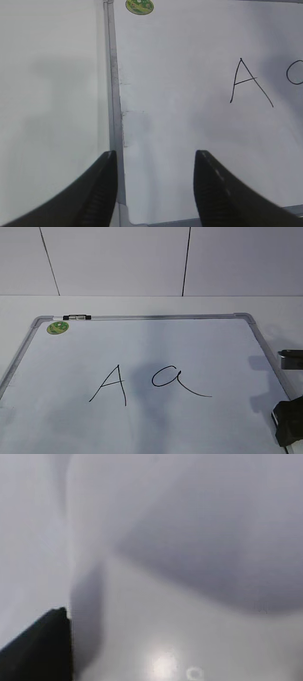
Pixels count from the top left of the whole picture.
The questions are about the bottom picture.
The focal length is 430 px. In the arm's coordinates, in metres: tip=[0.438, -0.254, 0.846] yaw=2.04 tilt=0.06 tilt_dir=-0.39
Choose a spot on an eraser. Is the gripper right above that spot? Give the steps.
Eraser: at (206, 594)
Where the gripper would land: (185, 634)
Error right in the picture ≈ 0.005 m
Error up in the picture ≈ 0.022 m
Picture right, in the arm's axes = (cos(yaw), sin(yaw)) = (cos(2.04), sin(2.04)) = (-0.452, 0.892)
Picture up, in the arm's axes = (-sin(yaw), cos(yaw)) = (-0.892, -0.452)
Move = error right * picture right + error up * picture up = 0.005 * (-0.452, 0.892) + 0.022 * (-0.892, -0.452) = (-0.022, -0.005) m
Goal = tip + move = (0.438, -0.254) + (-0.022, -0.005) = (0.416, -0.259) m
Distance to move = sqrt((-0.022)^2 + (-0.005)^2) = 0.023 m
Lined up (within 0.02 m)? 0.023 >= 0.02, so no
